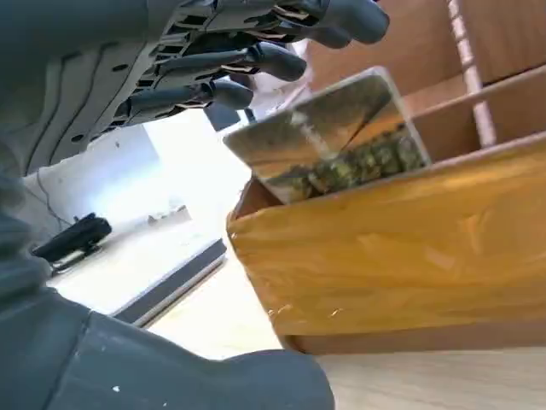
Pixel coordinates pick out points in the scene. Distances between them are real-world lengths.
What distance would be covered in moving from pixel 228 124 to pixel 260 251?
0.433m

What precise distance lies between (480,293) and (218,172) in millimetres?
560

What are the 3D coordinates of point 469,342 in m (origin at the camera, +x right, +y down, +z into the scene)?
(0.073, 0.051, 0.129)

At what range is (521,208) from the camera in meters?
0.100

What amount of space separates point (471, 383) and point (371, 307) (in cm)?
4.1

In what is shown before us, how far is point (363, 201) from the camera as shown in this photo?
0.121 meters

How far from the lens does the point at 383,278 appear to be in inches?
5.12

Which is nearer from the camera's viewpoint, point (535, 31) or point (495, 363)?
point (495, 363)

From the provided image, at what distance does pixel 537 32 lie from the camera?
0.177 metres

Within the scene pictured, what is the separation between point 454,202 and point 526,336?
57mm

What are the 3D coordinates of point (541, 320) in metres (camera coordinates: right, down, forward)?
(0.088, 0.038, 0.113)

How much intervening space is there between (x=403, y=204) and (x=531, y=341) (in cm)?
6.7

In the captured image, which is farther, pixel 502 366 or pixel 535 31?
pixel 535 31

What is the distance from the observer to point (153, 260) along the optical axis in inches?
13.27

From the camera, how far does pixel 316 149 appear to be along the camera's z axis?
4.59 inches

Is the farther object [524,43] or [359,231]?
[524,43]

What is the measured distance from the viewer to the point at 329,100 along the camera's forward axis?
0.330ft

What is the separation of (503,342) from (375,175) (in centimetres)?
7.6

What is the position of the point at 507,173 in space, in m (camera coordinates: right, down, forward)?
(0.066, -0.009, 0.099)

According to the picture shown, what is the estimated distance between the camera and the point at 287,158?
0.401 feet

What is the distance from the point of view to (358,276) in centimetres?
13.4
